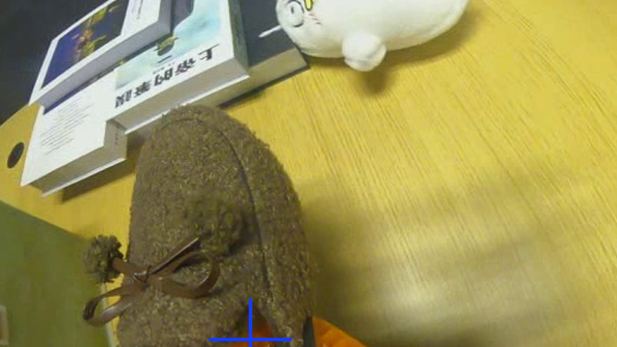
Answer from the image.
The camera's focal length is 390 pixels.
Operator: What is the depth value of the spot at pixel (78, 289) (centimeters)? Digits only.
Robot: 33.4
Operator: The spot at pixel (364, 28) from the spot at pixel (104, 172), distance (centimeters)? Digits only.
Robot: 36.4
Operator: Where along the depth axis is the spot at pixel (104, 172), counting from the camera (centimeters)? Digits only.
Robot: 44.9
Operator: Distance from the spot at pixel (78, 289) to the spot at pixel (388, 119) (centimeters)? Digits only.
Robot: 36.0
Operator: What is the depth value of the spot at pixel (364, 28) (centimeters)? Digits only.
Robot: 31.4
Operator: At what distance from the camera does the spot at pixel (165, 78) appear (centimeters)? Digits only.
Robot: 37.1
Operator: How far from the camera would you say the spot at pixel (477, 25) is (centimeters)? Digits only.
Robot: 34.9
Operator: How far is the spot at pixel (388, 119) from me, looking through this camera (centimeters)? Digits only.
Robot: 34.3
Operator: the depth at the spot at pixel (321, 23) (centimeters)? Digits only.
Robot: 33.4
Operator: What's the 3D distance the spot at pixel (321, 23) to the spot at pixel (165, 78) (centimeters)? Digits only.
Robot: 16.9
